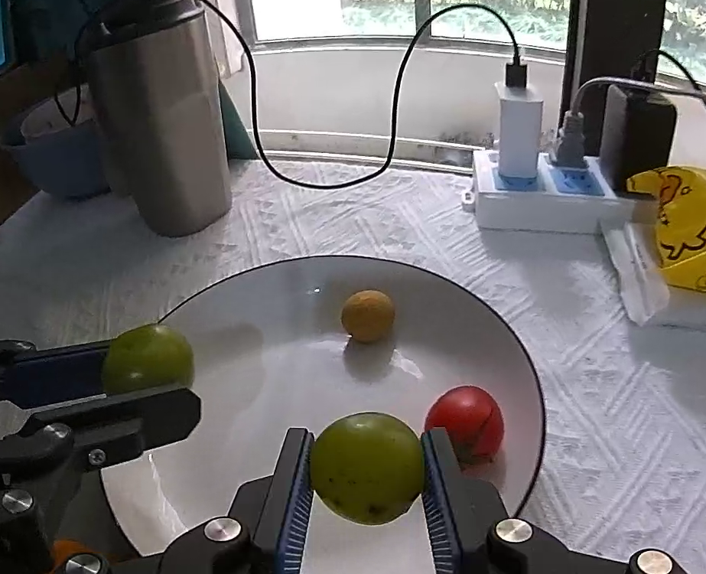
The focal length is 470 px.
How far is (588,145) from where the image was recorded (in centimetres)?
31.5

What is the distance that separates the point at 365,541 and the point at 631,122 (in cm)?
27.3

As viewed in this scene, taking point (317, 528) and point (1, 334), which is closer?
point (317, 528)

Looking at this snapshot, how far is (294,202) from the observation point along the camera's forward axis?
34.6 cm

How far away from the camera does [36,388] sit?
0.128 metres

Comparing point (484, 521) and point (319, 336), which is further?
point (319, 336)

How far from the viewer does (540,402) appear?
160mm

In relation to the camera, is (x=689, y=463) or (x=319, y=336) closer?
(x=689, y=463)

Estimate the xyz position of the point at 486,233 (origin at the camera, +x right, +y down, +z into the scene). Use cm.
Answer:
(8.6, -3.6, 29.8)

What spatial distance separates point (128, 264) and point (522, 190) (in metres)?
0.271

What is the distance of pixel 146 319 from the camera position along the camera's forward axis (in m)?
0.263

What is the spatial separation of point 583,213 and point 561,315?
0.285 ft

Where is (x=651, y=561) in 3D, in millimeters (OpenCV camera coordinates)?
(52, 47, 59)

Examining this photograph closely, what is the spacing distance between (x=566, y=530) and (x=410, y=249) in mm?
190

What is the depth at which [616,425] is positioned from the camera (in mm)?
179

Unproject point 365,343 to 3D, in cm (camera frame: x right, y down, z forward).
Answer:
(0.6, 2.7, 22.4)

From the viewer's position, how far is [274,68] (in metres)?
1.825

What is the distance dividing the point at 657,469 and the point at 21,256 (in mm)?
463

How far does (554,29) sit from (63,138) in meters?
1.771

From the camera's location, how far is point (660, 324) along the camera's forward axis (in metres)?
0.213

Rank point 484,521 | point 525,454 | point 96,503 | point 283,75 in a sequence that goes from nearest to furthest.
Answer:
point 484,521
point 525,454
point 96,503
point 283,75

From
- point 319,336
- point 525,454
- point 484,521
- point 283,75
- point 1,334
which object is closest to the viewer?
point 484,521

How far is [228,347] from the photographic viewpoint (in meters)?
0.226
